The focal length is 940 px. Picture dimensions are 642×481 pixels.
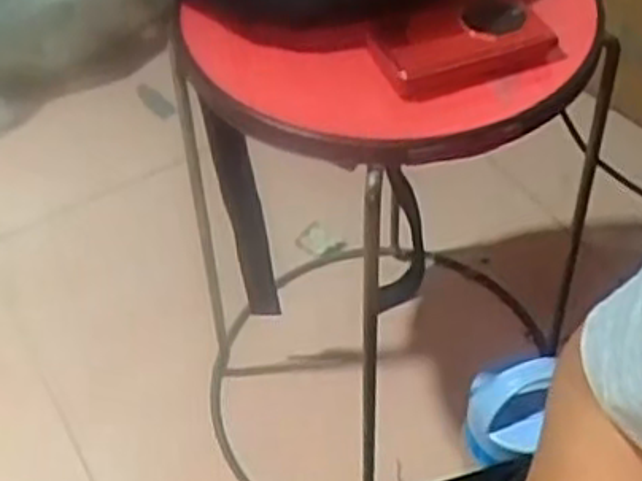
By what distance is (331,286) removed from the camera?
3.556 ft

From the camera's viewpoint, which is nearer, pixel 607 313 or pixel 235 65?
pixel 607 313

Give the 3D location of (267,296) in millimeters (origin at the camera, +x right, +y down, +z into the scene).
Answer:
(-56, 59, 1010)

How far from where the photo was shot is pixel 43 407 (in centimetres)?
99.9

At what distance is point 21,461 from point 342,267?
0.400m

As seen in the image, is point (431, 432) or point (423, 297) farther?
point (423, 297)

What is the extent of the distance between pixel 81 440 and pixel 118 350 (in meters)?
0.100

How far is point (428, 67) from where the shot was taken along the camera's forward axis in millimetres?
606

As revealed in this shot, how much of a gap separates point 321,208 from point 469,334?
0.229m

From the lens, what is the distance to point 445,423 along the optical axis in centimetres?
98.2

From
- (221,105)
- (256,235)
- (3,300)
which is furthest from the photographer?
(3,300)

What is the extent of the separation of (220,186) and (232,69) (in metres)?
0.261

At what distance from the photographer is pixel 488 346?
1.088m

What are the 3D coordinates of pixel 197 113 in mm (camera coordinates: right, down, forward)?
(-98, -101, 752)

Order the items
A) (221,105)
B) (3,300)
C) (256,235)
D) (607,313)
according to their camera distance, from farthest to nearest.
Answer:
1. (3,300)
2. (256,235)
3. (221,105)
4. (607,313)

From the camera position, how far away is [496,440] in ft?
2.264

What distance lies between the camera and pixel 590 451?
1.374ft

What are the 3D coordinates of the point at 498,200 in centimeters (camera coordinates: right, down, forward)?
(21.1, -4.7, 111.2)

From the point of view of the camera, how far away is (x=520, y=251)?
115.0cm

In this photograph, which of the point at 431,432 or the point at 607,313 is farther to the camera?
the point at 431,432

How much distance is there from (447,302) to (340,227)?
0.551ft

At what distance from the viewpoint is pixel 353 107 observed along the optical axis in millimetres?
582

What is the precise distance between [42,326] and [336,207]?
0.359m
